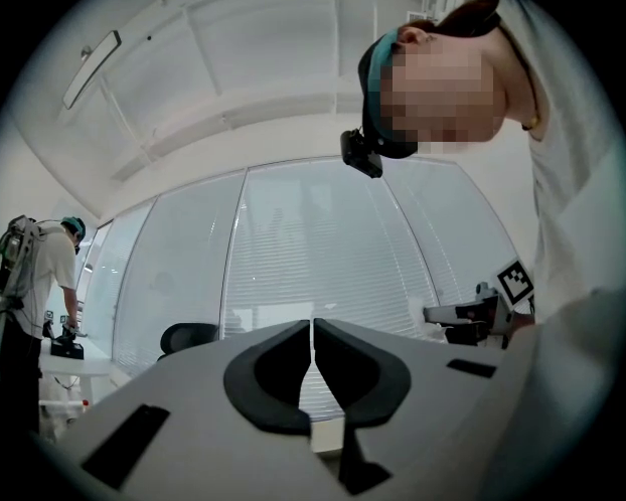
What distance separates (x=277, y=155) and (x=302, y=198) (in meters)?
0.639

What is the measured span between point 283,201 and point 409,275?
0.877 meters

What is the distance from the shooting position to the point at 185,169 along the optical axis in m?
1.321

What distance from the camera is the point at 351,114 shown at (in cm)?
170.4

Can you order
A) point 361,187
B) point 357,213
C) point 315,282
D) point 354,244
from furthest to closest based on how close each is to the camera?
1. point 361,187
2. point 357,213
3. point 354,244
4. point 315,282

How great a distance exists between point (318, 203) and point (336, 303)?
0.618 metres

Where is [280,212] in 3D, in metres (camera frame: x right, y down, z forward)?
(-0.206, -0.238, 0.927)

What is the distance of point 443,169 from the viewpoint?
3.725ft

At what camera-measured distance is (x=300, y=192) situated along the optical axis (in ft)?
3.290

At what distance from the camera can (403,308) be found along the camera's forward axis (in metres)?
0.647

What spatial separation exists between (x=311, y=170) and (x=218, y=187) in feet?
2.554

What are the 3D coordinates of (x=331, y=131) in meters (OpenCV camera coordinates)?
(0.207, -1.332, 1.428)

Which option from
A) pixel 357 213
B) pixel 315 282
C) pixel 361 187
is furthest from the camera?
pixel 361 187

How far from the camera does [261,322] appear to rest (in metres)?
0.648

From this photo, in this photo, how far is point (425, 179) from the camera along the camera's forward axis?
106.0 cm

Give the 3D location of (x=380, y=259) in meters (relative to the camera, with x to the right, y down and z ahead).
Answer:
(0.362, 0.046, 0.769)

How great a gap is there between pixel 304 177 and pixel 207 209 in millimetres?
768

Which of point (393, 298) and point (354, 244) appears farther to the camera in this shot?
point (354, 244)

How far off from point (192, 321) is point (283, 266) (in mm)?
580

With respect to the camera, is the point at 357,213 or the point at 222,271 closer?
the point at 222,271

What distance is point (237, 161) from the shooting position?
1.249 m

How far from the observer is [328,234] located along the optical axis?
843mm

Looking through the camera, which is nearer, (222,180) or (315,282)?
(315,282)
